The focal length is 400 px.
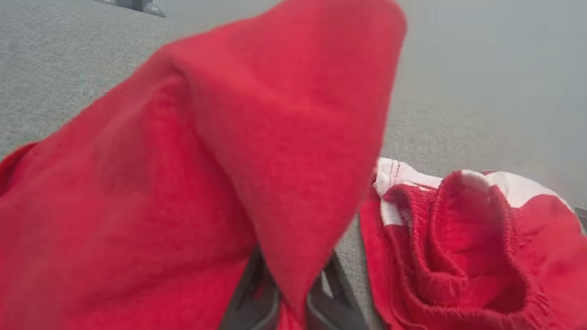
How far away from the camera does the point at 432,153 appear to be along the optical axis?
0.376m

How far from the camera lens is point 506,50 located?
0.649 metres

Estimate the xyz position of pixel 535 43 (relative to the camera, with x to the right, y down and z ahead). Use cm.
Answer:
(36.9, -18.5, 63.5)

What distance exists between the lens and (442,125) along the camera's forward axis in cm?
42.9

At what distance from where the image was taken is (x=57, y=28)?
1.321 feet

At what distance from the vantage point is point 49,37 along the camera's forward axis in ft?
1.253

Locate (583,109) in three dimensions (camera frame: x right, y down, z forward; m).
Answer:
(0.485, -0.093, 0.683)

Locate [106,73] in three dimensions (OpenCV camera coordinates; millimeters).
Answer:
(-160, -78, 351)

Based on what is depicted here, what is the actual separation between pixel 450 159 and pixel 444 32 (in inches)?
13.80

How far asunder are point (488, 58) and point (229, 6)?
42.2 centimetres

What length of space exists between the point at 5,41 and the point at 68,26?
0.217ft

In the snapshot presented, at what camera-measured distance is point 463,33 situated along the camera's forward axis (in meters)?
0.645

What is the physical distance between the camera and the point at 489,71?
672 mm

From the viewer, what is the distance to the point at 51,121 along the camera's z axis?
0.937 ft

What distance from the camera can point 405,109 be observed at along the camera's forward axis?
1.427 ft
